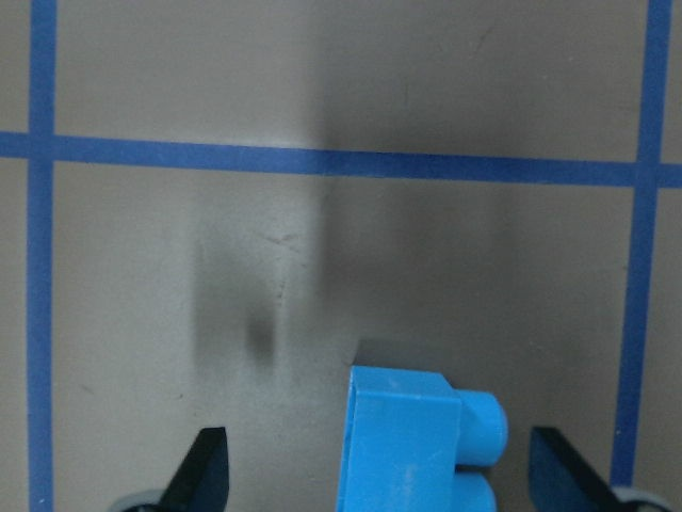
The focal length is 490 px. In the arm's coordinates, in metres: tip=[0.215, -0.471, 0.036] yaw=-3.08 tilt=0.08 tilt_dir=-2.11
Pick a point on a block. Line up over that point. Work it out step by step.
Block: pixel (416, 442)
Spot straight below the gripper: (378, 421)
Gap right in the picture ~ 0.013 m
Gap up in the picture ~ -0.008 m
Picture right, in the arm's axes = (cos(yaw), sin(yaw)) = (cos(-3.08), sin(-3.08)) = (-0.998, -0.062)
Picture up, in the arm's axes = (-sin(yaw), cos(yaw)) = (0.062, -0.998)
Move = gap right * picture right + gap up * picture up = 0.013 * (-0.998, -0.062) + (-0.008) * (0.062, -0.998) = (-0.013, 0.007) m
New position = tip + move = (0.215, -0.471) + (-0.013, 0.007) = (0.202, -0.464) m
Length of the move = sqrt((-0.013)**2 + 0.007**2) = 0.015 m
Lined up before the move (within 0.02 m)? 0.015 < 0.02, so yes
